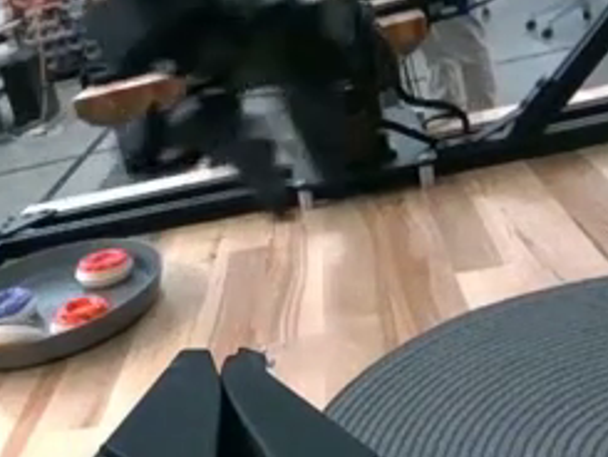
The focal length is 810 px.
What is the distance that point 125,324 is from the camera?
1.958ft

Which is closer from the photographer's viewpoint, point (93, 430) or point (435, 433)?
point (435, 433)

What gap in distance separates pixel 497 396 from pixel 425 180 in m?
0.346

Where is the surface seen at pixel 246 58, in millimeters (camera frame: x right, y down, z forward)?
(-30, -85, 408)

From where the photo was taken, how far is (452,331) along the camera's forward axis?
506 mm

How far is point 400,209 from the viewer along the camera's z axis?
28.08 inches

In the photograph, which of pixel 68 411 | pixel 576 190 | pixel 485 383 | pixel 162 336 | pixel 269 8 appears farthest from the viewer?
pixel 576 190

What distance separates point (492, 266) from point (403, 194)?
0.596 ft

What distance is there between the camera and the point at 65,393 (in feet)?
1.714

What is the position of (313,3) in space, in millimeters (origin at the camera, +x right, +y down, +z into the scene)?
(3, -108, 397)

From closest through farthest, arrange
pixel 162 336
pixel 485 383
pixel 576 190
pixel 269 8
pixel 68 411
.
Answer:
1. pixel 269 8
2. pixel 485 383
3. pixel 68 411
4. pixel 162 336
5. pixel 576 190

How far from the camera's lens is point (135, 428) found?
77 millimetres

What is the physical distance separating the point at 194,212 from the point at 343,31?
1.354 feet

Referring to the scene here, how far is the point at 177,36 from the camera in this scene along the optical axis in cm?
39.5

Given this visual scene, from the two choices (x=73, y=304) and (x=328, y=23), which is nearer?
(x=328, y=23)

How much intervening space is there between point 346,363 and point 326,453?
1.393 feet

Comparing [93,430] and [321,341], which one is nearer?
[93,430]

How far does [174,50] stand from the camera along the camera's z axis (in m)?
0.401

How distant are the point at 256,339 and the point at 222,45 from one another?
0.220 meters

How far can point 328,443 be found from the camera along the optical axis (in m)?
0.078

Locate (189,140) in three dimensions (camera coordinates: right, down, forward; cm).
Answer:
(-6.3, -4.8, 43.9)

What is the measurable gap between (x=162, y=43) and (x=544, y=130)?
46.5 centimetres

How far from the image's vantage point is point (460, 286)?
0.564 m
